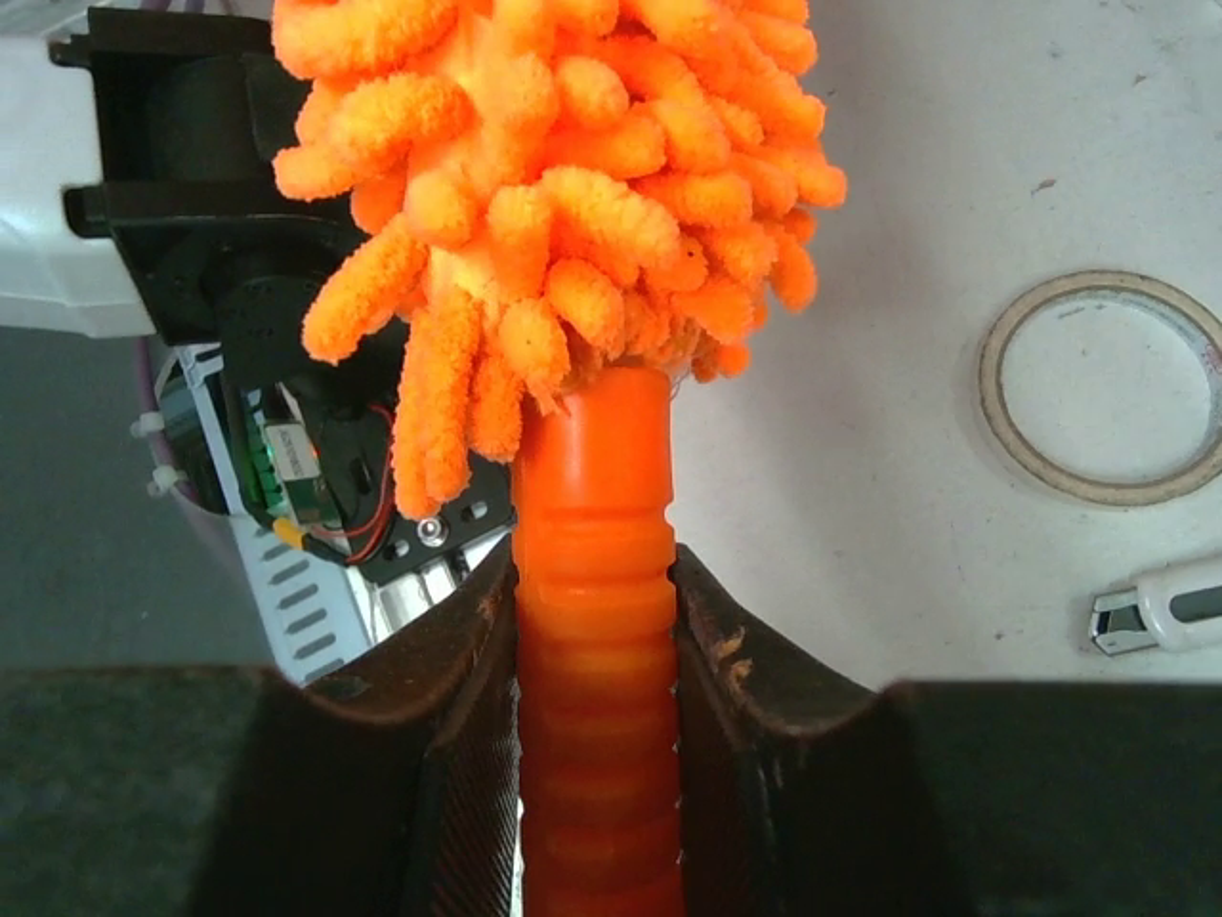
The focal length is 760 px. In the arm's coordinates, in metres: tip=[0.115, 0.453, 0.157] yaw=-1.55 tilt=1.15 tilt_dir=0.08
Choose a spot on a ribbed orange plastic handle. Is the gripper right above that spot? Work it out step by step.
Ribbed orange plastic handle: pixel (592, 469)
Where the gripper would land: (600, 554)
Offset right in the picture ≈ 0.005 m
Offset up in the picture ≈ 0.007 m
Picture right, in the arm's axes = (cos(yaw), sin(yaw)) = (cos(-1.55), sin(-1.55)) = (0.021, -1.000)
Picture up, in the arm's axes = (-sin(yaw), cos(yaw)) = (1.000, 0.021)
Move = offset right × picture right + offset up × picture up = 0.005 × (0.021, -1.000) + 0.007 × (1.000, 0.021) = (0.007, -0.005) m
Target = tip + move = (0.115, 0.453) + (0.007, -0.005) = (0.122, 0.448) m
Length of the move = √(0.007² + (-0.005)²) = 0.009 m
Lined up (within 0.02 m)? 0.009 < 0.02, so yes
